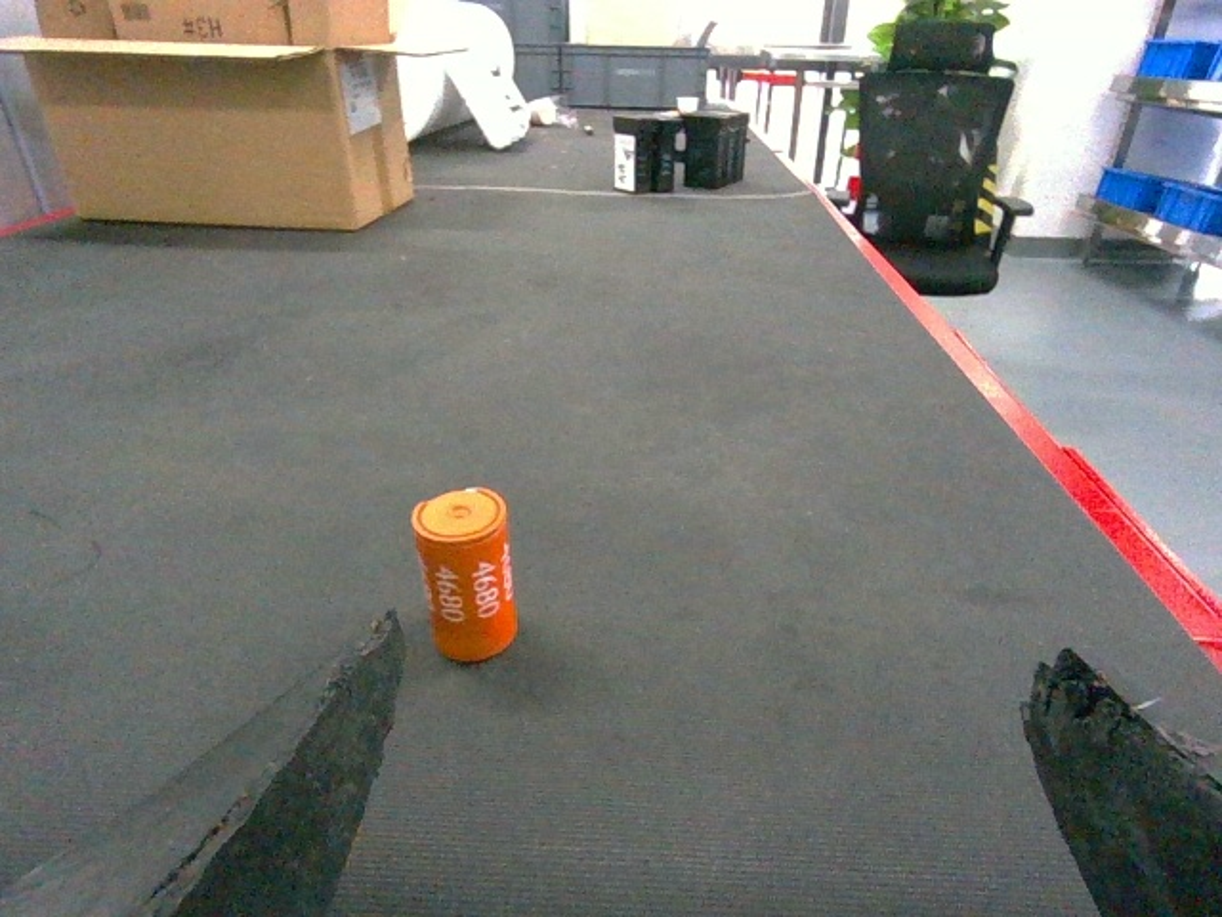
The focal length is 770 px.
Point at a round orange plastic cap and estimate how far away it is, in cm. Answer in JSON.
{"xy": [451, 516], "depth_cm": 37.0}
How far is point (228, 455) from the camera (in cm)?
58.0
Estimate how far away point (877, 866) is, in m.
0.311
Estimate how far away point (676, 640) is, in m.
0.414
